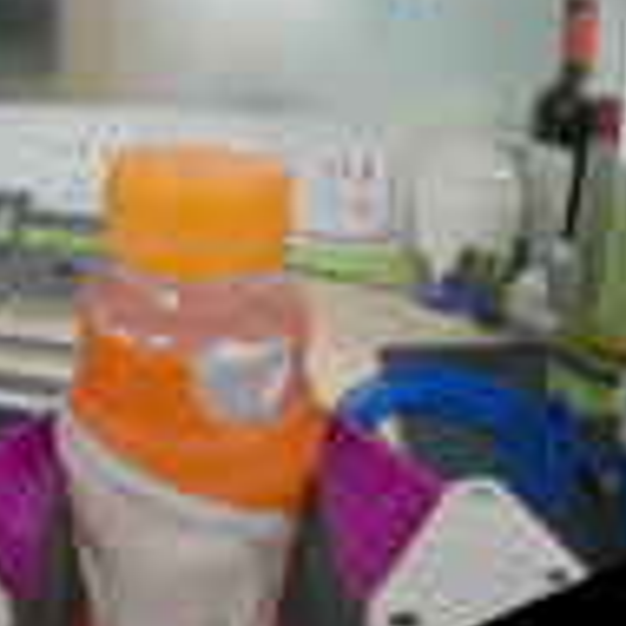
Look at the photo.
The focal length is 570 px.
Operator: Could you estimate how far the point at (563, 220) is from the camera, in mm? A rough figure will do. Answer in JSON.
Robot: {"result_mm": 471}
Operator: Could you estimate how far the point at (148, 233) is from the camera, in mm? A rough figure will do. Answer in JSON.
Robot: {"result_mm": 88}
Operator: Could you estimate how far the point at (537, 431) is from the camera, in mm? A rough figure will do. Answer in JSON.
Robot: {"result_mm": 348}
Operator: Could you estimate how far the point at (451, 418) is from the camera, in mm? A rough figure will do. Answer in JSON.
Robot: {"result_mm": 365}
Operator: Could you estimate how far the point at (543, 457) is from the camera, in mm? A rough figure will do. Answer in JSON.
Robot: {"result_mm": 325}
Operator: Could you estimate how far the point at (42, 187) is from the camera, in mm? A rough figure will do. Answer in JSON.
Robot: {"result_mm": 487}
